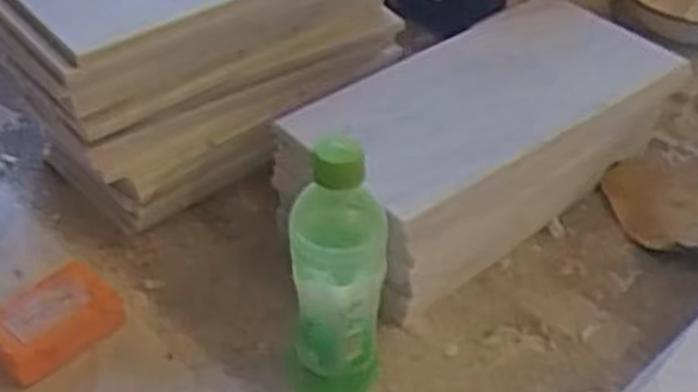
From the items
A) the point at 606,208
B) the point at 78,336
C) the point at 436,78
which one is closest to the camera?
the point at 78,336

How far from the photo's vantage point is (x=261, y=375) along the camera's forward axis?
0.692 meters

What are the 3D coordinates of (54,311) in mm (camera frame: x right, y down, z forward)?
(-214, 84, 684)

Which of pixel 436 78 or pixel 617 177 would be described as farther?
pixel 617 177

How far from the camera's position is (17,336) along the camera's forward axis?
0.677 metres

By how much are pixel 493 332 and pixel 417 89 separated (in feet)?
0.639

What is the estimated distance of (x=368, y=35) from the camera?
851mm

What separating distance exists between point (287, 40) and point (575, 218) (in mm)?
283

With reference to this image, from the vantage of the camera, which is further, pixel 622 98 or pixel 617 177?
pixel 617 177

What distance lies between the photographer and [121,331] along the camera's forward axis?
70.7 centimetres

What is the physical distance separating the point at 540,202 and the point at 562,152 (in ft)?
0.157

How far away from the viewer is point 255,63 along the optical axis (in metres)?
0.773

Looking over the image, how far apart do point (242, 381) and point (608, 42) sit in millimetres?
403

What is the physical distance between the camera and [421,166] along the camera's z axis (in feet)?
2.256

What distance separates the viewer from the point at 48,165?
2.898 feet

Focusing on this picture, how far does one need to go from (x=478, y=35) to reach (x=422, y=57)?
75mm

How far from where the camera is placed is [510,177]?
2.282 ft

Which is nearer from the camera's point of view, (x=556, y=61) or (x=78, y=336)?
(x=78, y=336)

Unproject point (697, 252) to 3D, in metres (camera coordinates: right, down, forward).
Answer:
(0.270, 0.045, 0.760)

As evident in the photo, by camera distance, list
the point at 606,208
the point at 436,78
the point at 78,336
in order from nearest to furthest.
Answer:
1. the point at 78,336
2. the point at 436,78
3. the point at 606,208

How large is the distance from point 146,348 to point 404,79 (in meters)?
0.287

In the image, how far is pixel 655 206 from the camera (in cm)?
80.8

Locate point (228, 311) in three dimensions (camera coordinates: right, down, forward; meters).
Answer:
(-0.094, 0.090, 0.745)
